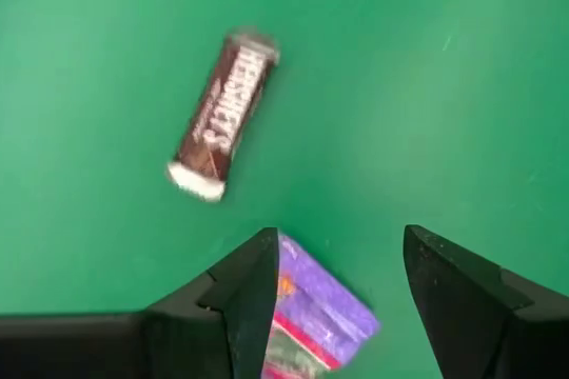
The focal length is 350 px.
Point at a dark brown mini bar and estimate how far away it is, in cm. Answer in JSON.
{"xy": [221, 114], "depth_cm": 17.2}
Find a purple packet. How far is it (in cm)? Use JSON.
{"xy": [313, 317], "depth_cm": 16.6}
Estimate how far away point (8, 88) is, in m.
0.184
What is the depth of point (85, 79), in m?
0.183
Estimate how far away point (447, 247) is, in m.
0.087
